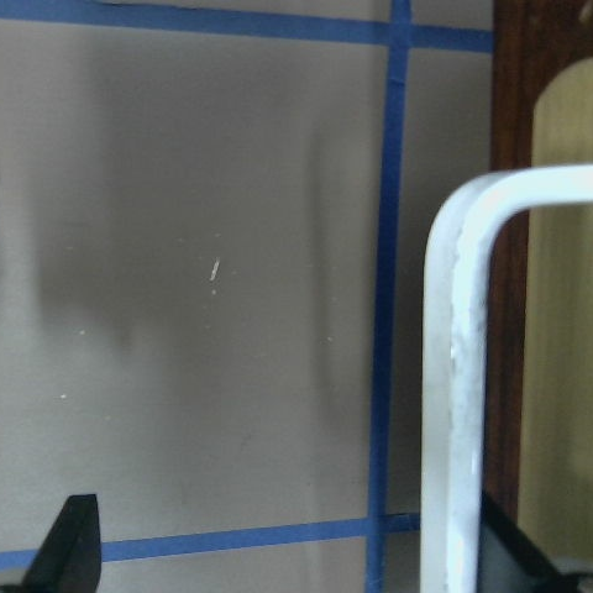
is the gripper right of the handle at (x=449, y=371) Nope
